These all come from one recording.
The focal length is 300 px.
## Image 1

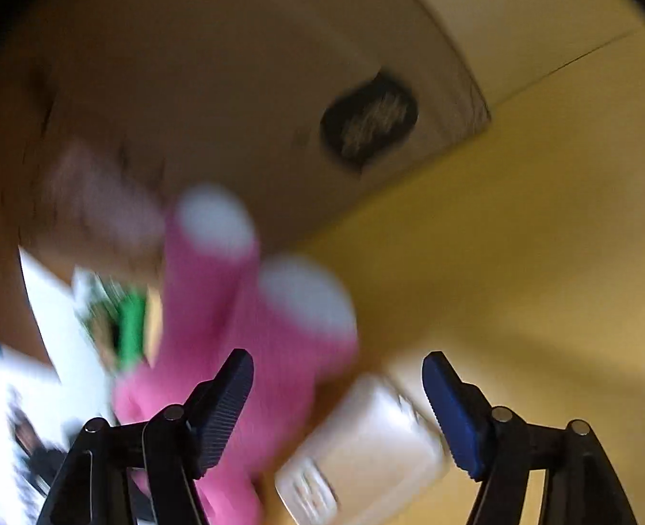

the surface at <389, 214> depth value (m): 0.24
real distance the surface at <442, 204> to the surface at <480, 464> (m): 0.18
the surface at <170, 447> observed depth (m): 0.06
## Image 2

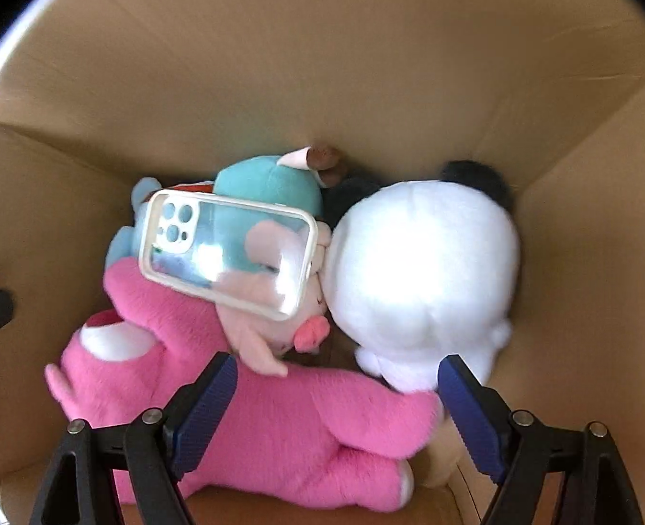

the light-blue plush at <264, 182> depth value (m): 0.21
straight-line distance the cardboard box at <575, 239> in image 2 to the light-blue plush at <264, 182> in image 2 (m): 0.22
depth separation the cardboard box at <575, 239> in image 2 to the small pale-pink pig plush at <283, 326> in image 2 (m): 0.08
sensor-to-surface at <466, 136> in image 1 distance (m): 0.20
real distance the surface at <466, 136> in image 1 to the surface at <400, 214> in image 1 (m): 0.08
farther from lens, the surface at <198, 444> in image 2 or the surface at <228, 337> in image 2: surface at <228, 337> in image 2
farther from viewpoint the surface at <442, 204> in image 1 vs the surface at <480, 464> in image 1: surface at <442, 204> in image 1
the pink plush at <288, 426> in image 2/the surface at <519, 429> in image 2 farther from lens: pink plush at <288, 426> in image 2
